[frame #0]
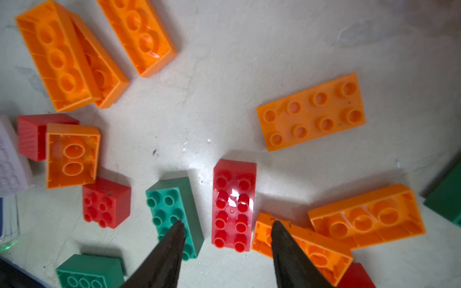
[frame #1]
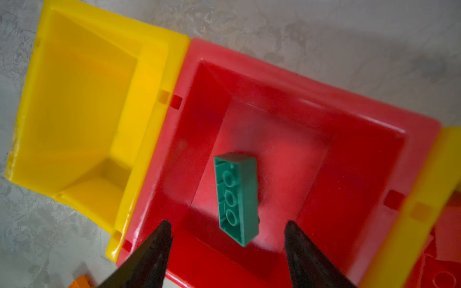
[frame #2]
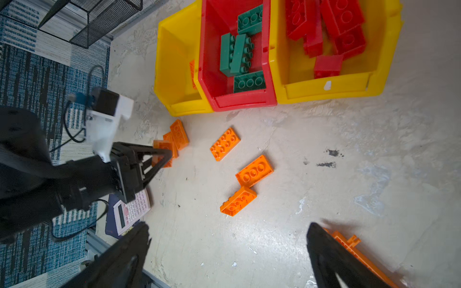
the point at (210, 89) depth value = 28.5 centimeters.
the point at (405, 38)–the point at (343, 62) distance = 6.5 centimeters.
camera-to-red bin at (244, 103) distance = 27.4 centimeters.
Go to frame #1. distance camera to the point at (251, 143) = 15.7 centimeters.
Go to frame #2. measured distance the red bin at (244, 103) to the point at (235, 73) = 5.7 centimeters.
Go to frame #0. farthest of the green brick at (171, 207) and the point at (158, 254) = The green brick at (171, 207).
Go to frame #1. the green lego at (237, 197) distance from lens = 12.7 centimeters.
